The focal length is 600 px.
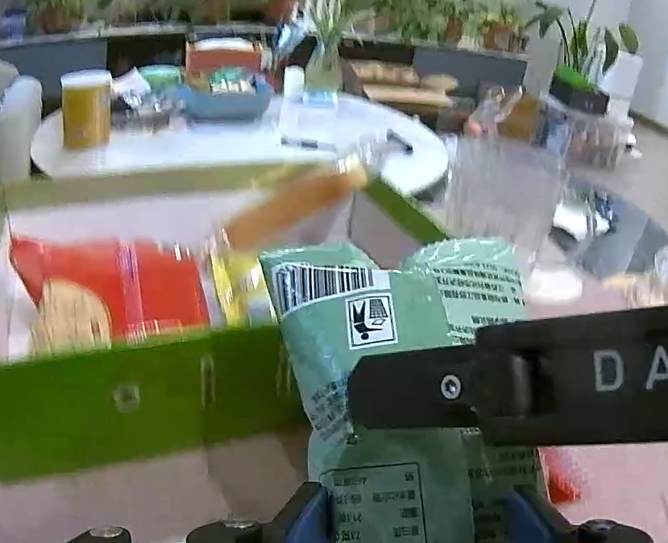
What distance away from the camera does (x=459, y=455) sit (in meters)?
0.137

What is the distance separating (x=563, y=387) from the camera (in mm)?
90

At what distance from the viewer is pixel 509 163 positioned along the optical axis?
0.443m

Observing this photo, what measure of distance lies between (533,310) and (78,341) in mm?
315

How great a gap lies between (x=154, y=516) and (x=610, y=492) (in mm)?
228

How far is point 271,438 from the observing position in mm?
291

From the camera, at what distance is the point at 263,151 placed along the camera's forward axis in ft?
3.187

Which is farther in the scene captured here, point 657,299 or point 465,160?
point 657,299

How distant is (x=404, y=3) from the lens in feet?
8.330

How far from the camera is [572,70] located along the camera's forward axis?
2.755m

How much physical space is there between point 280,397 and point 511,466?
16.4 cm

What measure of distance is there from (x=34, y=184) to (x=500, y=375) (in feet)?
1.230

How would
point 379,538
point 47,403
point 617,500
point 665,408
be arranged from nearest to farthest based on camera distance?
point 665,408 < point 379,538 < point 47,403 < point 617,500

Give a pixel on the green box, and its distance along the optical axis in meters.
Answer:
(109, 405), 0.248 meters

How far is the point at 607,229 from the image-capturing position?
42.80 inches

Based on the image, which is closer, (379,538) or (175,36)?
(379,538)

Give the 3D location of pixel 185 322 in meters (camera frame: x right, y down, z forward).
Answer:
(-0.073, 0.024, 0.292)

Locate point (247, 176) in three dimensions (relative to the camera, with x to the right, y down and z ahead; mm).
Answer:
(-64, -70, 441)
